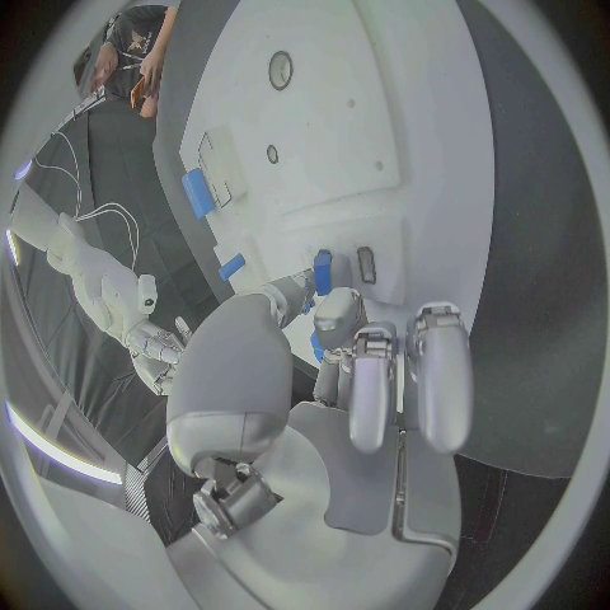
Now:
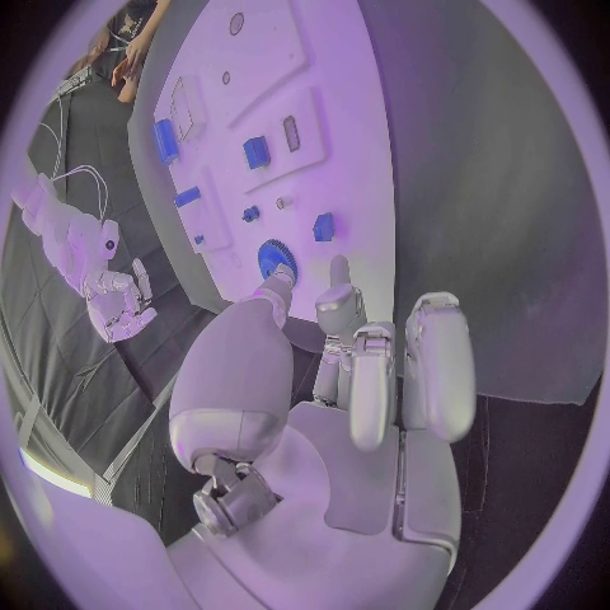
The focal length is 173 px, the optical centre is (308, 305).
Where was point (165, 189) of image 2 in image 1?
[202, 230]
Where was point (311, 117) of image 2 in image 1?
[395, 258]
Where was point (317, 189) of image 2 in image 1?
[386, 315]
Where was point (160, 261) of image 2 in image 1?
[196, 272]
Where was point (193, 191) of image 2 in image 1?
[237, 259]
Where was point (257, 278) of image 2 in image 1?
[306, 342]
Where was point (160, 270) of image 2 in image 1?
[196, 281]
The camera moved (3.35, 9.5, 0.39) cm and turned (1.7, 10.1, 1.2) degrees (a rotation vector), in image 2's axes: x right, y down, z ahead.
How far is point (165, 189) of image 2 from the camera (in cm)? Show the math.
In image 1: (202, 230)
Lens distortion: too large to triangulate
Depth by eye ≈ 30.5 cm
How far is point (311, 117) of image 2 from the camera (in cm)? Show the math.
In image 1: (395, 258)
Lens distortion: too large to triangulate
Depth by eye ≈ 10.4 cm
